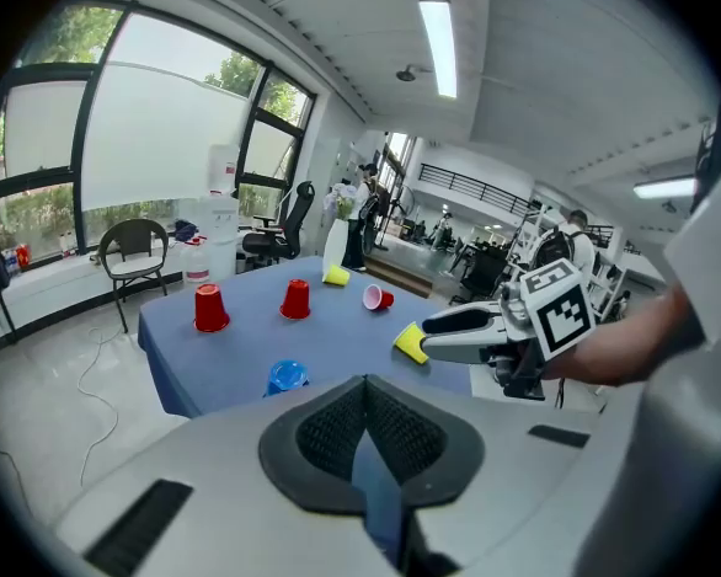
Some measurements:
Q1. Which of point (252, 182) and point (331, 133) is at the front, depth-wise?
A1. Point (252, 182)

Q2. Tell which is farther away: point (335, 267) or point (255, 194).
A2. Point (255, 194)

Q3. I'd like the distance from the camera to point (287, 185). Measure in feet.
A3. 8.5 ft

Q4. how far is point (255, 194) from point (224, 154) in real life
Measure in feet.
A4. 3.9 ft

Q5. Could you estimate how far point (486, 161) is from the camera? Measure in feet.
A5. 15.7 ft

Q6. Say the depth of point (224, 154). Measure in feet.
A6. 3.9 ft

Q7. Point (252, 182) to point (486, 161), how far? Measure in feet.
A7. 22.7 ft

